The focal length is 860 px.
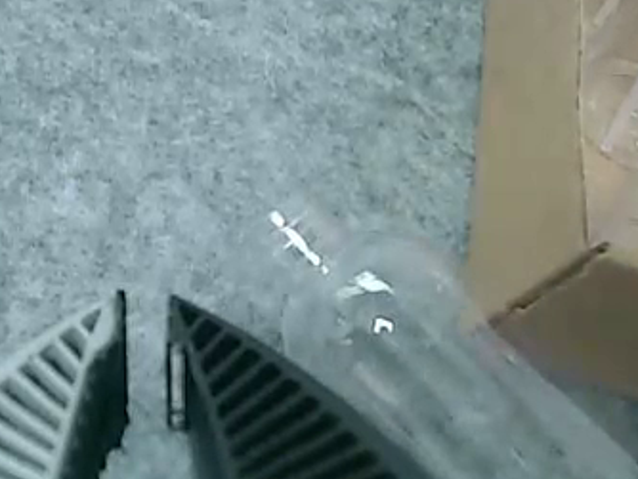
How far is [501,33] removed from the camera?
272 mm

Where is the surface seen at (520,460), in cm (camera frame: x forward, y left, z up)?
(21.1, -4.7, -5.2)

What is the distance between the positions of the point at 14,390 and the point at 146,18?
0.15 m

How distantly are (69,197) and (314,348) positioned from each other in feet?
0.23

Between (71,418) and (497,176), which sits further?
(497,176)

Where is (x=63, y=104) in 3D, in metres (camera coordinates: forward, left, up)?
(0.218, 0.066, 0.035)

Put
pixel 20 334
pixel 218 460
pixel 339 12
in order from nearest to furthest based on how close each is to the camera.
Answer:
1. pixel 218 460
2. pixel 20 334
3. pixel 339 12

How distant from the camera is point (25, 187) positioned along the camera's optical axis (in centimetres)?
20.5

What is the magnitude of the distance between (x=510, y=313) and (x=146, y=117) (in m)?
0.10

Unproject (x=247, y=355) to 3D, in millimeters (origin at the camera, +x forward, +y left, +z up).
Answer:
(112, 9, -15)

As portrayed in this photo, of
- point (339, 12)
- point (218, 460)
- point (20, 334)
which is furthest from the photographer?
point (339, 12)

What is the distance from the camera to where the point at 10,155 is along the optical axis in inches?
8.16

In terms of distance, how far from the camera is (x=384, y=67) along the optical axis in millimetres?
255

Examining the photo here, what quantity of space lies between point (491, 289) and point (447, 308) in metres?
0.01

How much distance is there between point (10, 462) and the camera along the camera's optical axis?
3.83 inches

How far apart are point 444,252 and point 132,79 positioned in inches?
3.75

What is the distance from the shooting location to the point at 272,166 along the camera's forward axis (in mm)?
227

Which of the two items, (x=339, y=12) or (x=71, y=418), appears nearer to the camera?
(x=71, y=418)

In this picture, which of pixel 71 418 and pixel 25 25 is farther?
pixel 25 25

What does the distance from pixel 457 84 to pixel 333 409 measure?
180 millimetres

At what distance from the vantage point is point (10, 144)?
209 millimetres

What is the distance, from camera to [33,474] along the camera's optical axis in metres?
0.10

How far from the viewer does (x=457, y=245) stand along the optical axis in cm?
23.7
